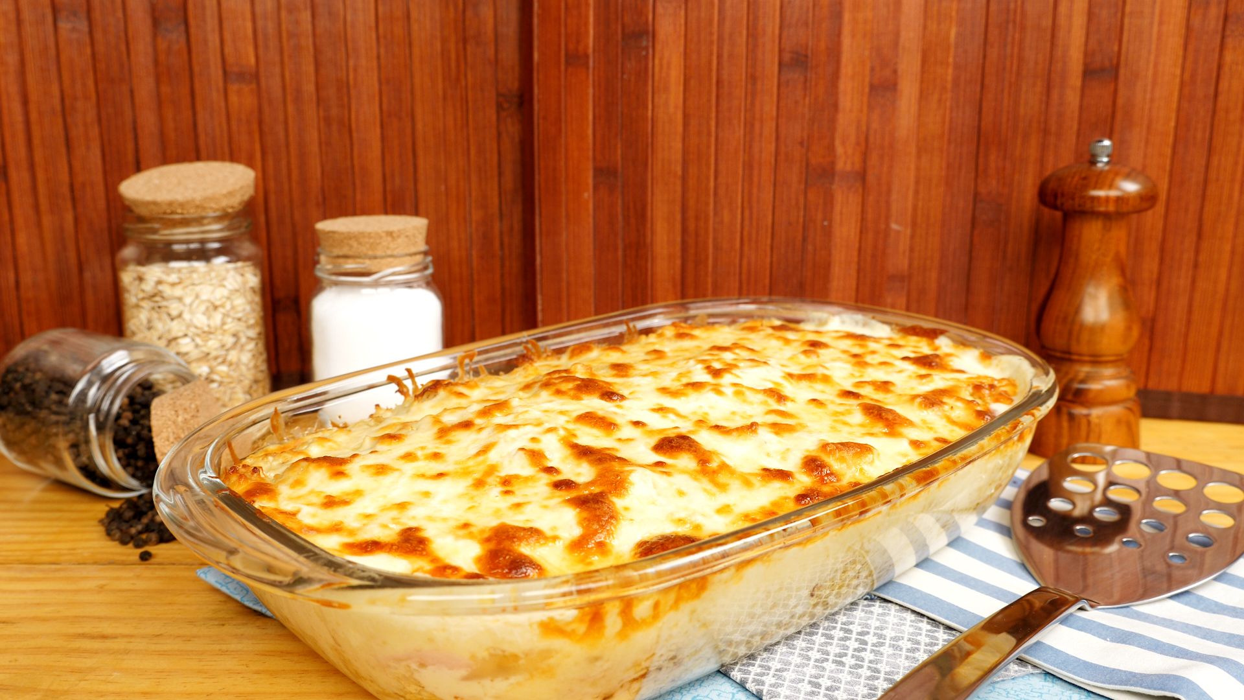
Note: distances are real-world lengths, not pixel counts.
Calculate the distance from the spot at pixel 65,299 to the spot at pixel 389,16.
around 26.2 centimetres
Report the depth value at the glass jar of salt at 372,303.
around 83.9 centimetres
depth of the cork lid on jar at 189,188
around 83.7 centimetres
So how far away from us is the glass jar of oats at 197,273 in this picture?
around 85.0 centimetres
Depth to the wooden pepper grinder, please.
around 81.3 centimetres
distance camera the spot at pixel 639,69
around 89.2 centimetres
